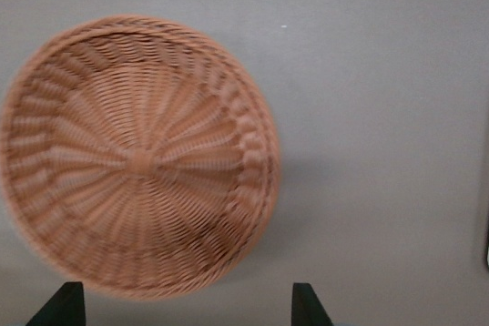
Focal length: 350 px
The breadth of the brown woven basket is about 29 cm.
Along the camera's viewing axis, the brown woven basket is 40 cm out.
